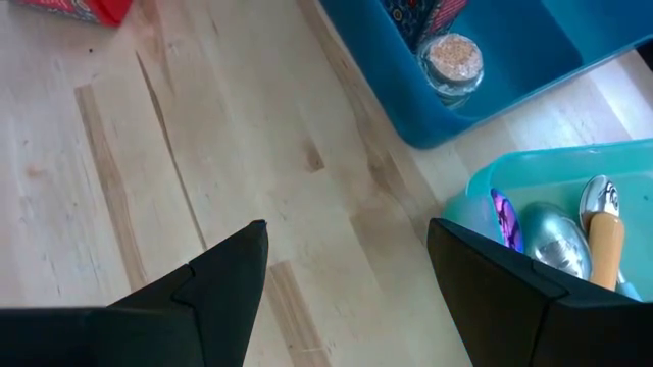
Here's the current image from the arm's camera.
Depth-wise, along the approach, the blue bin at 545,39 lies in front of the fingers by 0.187 m.
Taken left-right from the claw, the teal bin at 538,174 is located 0.124 m to the right.
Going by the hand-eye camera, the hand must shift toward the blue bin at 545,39 up.
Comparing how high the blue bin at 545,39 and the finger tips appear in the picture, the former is higher.
